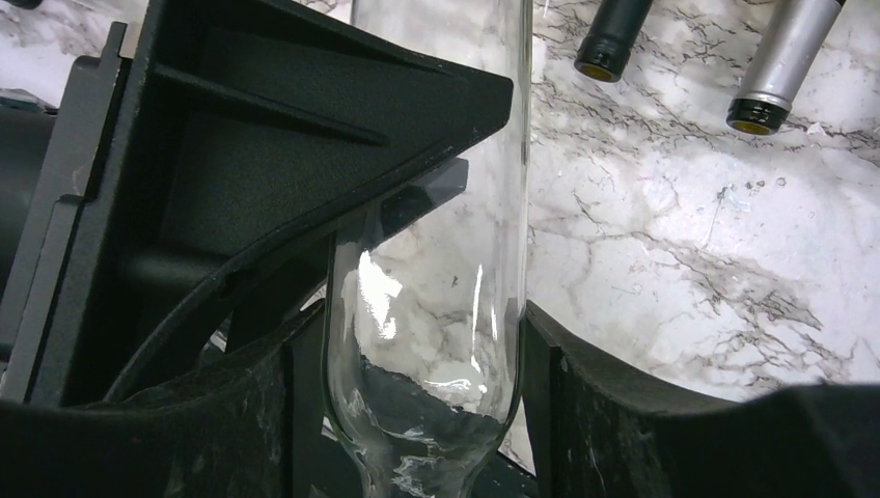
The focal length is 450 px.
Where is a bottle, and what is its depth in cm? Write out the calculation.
Pixel: (425, 296)
Endpoints: (337, 244), (525, 251)
Size in pixels = √((525 - 337)² + (251 - 244)²) = 188 px
Real size ≈ 5.3 cm
Depth = focal length · real size / size in pixels = 450 · 5.3 / 188 = 12.7 cm
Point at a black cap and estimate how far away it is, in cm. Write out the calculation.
Pixel: (755, 118)
Endpoints: (753, 134), (761, 102)
Size in pixels = √((761 - 753)² + (134 - 102)²) = 33 px
Real size ≈ 1.9 cm
Depth = focal length · real size / size in pixels = 450 · 1.9 / 33 = 25.9 cm
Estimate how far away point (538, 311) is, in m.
0.131
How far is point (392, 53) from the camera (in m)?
0.106
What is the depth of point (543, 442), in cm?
11.0
